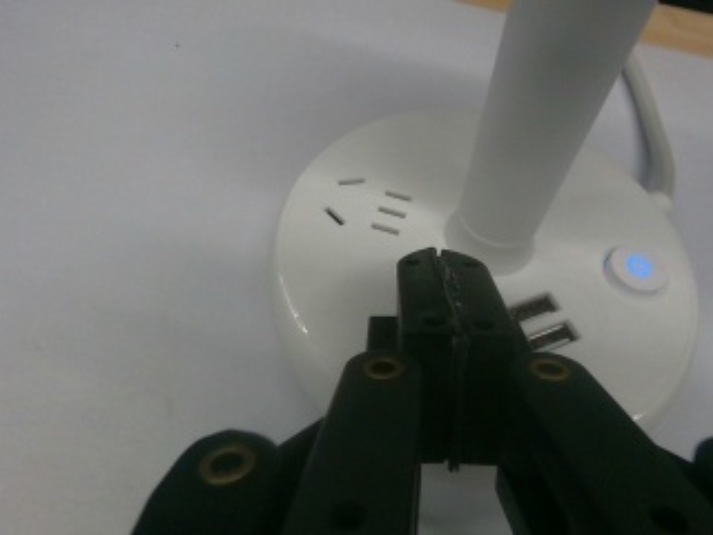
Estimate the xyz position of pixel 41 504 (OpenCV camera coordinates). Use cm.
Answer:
(-7.4, 5.6, 11.9)

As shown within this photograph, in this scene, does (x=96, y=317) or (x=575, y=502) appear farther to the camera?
(x=96, y=317)

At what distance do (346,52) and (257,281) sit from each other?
13.3 centimetres

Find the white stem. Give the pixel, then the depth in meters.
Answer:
(540,110), 0.079 meters

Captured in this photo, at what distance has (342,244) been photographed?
0.421ft

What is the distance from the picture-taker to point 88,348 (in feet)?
0.463

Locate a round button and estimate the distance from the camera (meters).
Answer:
[636,268], 0.124 meters

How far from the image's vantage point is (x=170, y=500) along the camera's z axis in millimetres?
52

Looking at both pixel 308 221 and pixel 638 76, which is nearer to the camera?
pixel 308 221

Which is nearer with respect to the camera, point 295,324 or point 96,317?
point 295,324

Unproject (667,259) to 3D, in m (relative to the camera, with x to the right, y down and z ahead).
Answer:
(0.086, -0.002, 0.128)

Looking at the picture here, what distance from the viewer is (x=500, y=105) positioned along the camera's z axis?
0.089m

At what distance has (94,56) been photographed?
8.60 inches

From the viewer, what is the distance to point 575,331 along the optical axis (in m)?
0.115

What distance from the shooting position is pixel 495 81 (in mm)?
81

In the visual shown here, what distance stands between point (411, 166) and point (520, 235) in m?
0.045

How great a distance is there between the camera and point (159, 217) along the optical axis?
0.169 metres

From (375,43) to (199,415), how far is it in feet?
0.621
